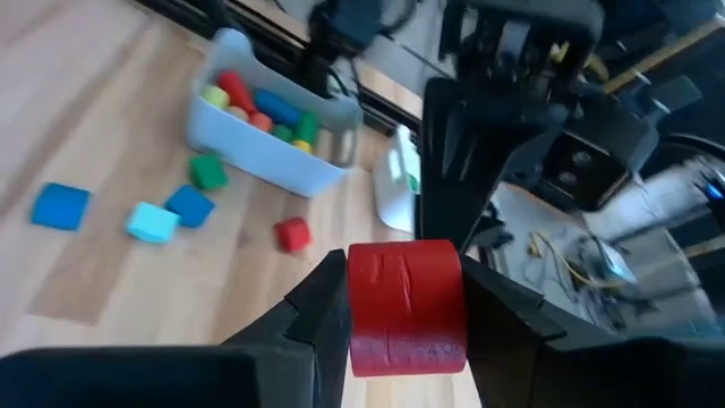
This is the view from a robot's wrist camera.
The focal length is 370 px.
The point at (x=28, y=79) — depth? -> About 350 mm
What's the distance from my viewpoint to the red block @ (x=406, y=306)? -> About 90 mm
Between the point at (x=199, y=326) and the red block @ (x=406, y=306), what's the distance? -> About 303 mm
